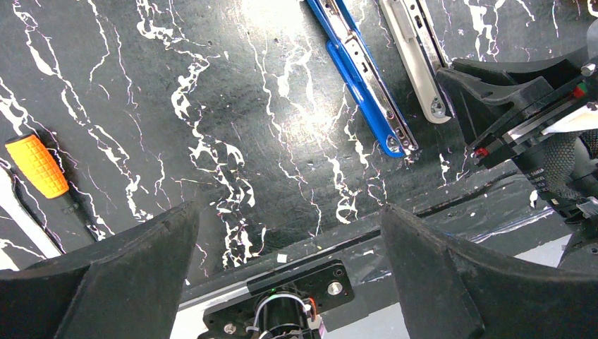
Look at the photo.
How far does the camera sit from the point at <112, 37>? Answer in centimetres.
27.9

Find the distance between the orange-handled screwdriver at pixel <37, 166> and the camera. Answer in centimetres.
28.6

distance from camera to the point at <403, 122>? Answer in centimetres.
32.3

Please estimate how far the orange-handled screwdriver at pixel <37, 166> lies from the point at <324, 65>. Answer in centimetres.
29.6

Depth reading at the point at <441, 181>? Answer in centimetres.
38.4

